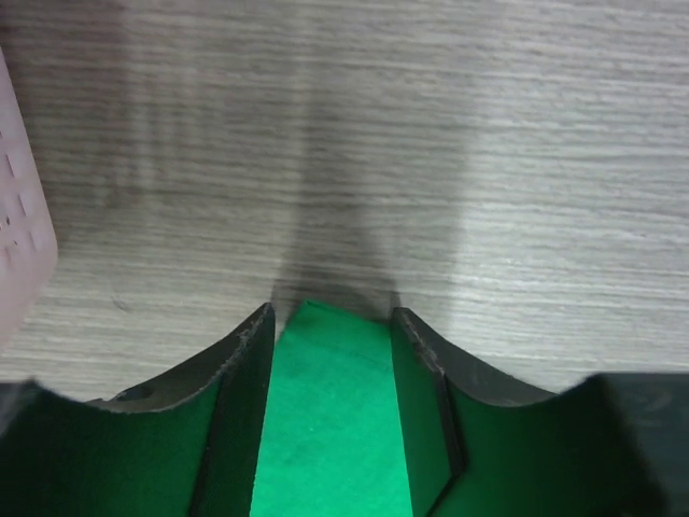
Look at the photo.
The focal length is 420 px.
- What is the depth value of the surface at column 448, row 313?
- approx. 154 millimeters
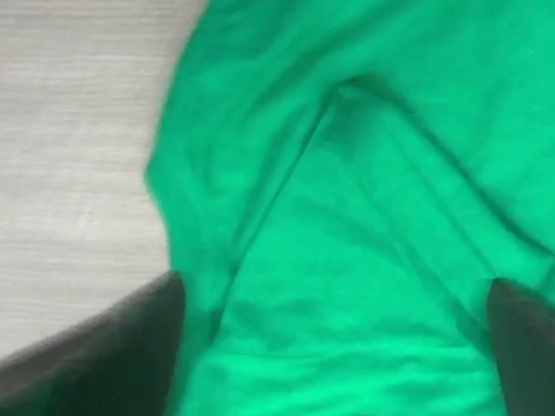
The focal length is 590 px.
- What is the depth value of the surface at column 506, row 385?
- approx. 130 millimeters
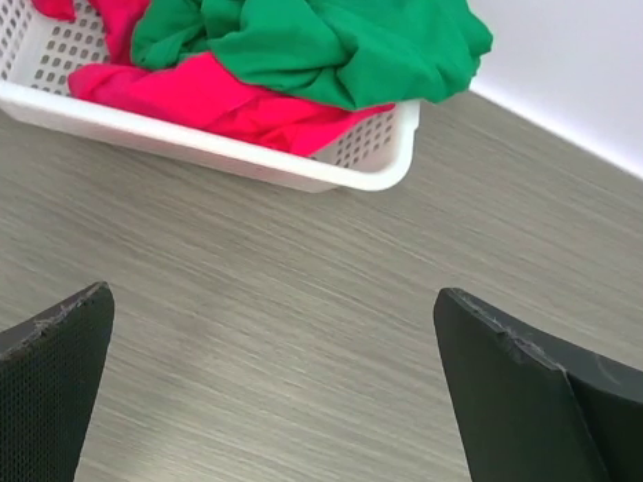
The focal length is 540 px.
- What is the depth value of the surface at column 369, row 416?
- approx. 439 millimeters
